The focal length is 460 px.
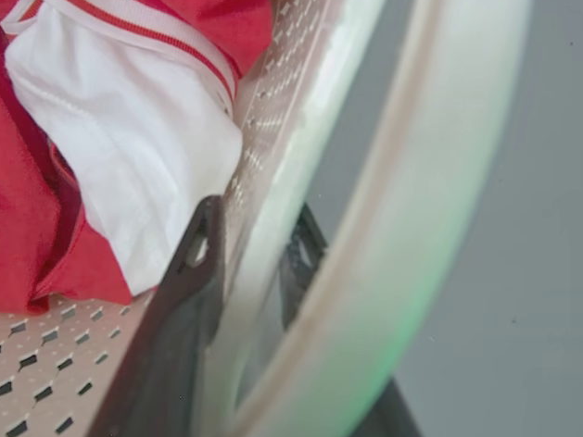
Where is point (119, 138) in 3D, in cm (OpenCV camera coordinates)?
(-6.2, -2.9, 15.6)

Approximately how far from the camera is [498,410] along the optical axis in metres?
0.451

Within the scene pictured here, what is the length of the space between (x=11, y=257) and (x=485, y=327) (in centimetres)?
42.6

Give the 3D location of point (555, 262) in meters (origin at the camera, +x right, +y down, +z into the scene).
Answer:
(0.252, 0.041, 0.467)

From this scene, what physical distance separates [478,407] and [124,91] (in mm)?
443

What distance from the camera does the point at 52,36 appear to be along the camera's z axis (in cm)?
15.5

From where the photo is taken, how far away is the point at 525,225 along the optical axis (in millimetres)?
460

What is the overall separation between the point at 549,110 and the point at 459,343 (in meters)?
0.238

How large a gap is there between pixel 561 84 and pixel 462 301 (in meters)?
0.228

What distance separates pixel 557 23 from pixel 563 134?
106 millimetres

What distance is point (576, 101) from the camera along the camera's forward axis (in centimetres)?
45.4

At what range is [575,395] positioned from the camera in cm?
45.2

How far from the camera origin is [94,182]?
158 millimetres

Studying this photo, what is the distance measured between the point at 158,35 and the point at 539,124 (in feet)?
1.333

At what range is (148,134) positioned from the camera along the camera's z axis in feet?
0.510

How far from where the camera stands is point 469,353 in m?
0.464

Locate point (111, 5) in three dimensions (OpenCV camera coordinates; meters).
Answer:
(-0.067, -0.080, 0.159)

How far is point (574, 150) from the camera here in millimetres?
459
